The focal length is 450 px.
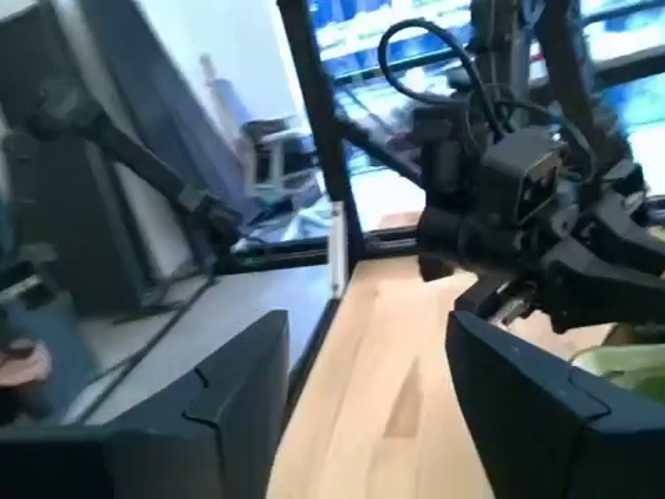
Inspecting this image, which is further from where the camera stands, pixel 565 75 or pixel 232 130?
pixel 232 130

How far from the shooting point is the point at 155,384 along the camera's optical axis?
6.848 ft

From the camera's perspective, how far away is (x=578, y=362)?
255mm

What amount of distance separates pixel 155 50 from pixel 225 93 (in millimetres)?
513

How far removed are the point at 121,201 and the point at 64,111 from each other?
2.39 m

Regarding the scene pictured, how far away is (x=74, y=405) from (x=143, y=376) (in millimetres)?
328

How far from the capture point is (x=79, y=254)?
2.74 m

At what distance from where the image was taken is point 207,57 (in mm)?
3346

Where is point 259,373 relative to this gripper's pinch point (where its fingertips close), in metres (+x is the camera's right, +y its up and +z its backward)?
(-0.023, -0.002, 0.033)

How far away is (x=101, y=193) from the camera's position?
2.60 m

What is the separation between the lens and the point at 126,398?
6.736 feet

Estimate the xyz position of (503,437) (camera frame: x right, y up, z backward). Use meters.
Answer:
(0.030, -0.033, -0.079)

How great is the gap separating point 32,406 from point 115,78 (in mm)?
2425

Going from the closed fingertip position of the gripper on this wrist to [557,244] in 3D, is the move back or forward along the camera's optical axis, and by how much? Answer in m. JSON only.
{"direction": "forward", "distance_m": 0.169}

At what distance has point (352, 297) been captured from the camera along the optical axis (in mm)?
656

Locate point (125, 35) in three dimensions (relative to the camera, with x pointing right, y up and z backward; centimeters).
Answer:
(-123.2, 127.4, -264.1)

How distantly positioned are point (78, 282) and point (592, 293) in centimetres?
310.6

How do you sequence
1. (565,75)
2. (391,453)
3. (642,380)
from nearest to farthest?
(642,380) < (391,453) < (565,75)

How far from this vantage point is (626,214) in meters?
0.29

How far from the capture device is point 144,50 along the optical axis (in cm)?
277.1

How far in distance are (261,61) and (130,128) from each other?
1.21m

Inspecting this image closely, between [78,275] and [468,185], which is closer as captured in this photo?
[468,185]

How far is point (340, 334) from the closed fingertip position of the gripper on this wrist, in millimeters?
478

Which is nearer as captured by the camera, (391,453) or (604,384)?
(604,384)

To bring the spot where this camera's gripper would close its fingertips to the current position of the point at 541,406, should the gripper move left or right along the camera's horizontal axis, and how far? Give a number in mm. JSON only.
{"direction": "right", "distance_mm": 21}

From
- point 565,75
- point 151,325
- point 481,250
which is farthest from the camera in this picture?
point 151,325

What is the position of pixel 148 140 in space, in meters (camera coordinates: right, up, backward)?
(-1.091, 0.647, -2.651)
